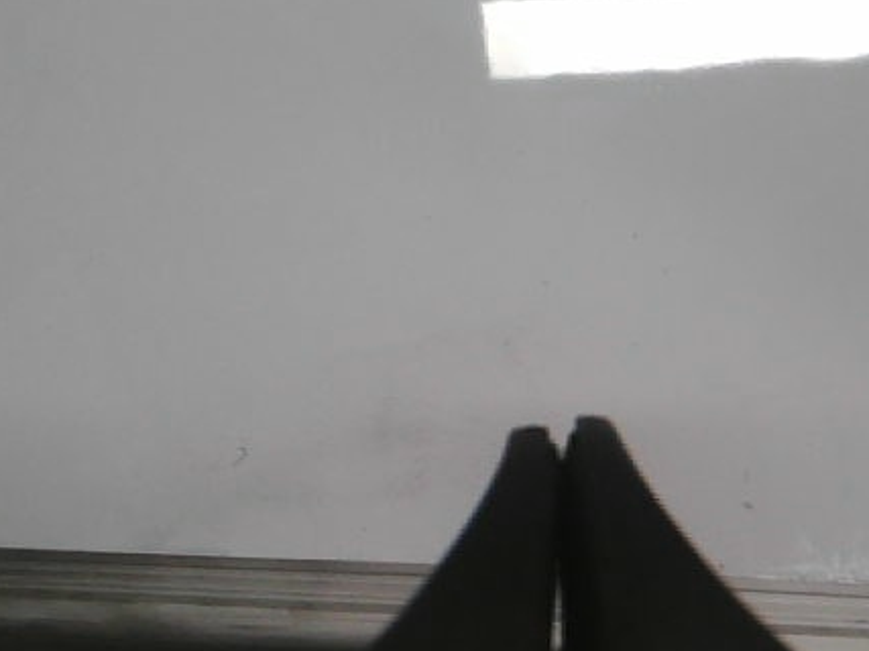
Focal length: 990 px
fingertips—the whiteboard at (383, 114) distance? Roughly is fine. 19 centimeters
